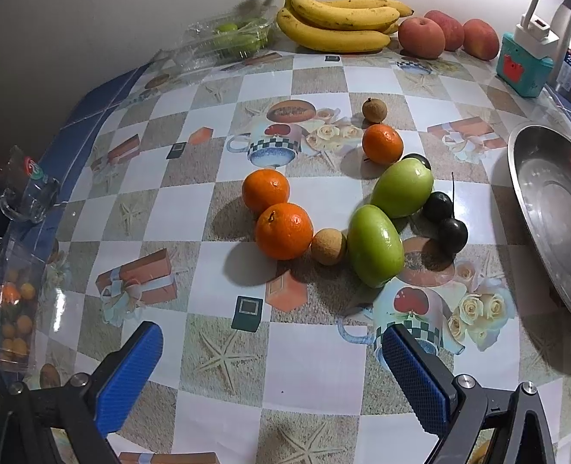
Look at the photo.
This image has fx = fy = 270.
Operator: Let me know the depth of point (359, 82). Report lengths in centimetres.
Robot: 27.5 centimetres
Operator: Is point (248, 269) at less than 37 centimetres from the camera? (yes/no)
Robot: yes
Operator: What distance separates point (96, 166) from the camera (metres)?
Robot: 0.304 metres
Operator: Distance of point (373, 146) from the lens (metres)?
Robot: 0.202 metres
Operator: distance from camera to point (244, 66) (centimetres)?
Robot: 33.6 centimetres
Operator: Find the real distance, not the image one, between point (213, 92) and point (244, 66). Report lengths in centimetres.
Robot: 7.3 centimetres
